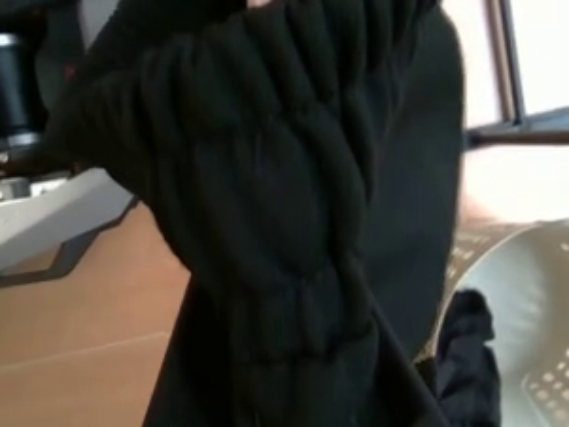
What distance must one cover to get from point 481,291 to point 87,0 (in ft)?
2.886

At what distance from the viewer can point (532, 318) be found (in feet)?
3.968

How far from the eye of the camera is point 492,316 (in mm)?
1226

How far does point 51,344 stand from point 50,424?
18.3cm

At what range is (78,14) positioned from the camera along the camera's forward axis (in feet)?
2.870

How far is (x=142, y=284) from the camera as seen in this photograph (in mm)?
1198

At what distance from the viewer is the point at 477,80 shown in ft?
3.769

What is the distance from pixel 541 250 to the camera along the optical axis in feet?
3.730

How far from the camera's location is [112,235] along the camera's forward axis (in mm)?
1179

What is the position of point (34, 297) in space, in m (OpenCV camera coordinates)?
(-0.507, 0.169, 1.188)

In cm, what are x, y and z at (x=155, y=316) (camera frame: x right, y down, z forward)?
(-26.0, 20.7, 120.7)

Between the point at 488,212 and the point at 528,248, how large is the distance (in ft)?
0.323

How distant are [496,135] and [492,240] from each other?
0.831ft

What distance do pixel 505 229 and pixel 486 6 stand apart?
469mm

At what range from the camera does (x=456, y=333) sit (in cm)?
105.0

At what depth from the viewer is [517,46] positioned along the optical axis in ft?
3.774

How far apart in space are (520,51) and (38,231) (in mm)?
893

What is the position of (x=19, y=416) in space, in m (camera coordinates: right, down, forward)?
(-0.568, 0.436, 1.230)
